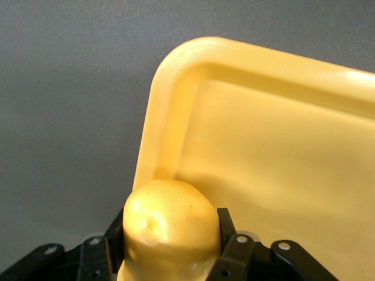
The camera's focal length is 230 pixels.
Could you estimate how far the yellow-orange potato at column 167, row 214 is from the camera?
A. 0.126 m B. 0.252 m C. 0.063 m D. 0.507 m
A
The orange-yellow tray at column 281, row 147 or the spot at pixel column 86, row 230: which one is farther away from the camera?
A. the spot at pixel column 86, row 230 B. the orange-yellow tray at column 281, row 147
A
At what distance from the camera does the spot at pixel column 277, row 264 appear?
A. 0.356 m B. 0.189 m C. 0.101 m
C
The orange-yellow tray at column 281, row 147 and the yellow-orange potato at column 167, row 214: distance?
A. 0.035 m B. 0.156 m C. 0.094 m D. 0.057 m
C
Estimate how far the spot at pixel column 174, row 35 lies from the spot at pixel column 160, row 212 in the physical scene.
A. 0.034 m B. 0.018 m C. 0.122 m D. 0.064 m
C
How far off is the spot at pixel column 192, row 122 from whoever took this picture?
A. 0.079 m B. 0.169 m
B
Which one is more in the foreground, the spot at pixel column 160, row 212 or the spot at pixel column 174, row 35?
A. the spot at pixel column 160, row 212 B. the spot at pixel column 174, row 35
A
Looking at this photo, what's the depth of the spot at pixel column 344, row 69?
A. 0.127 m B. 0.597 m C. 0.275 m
A
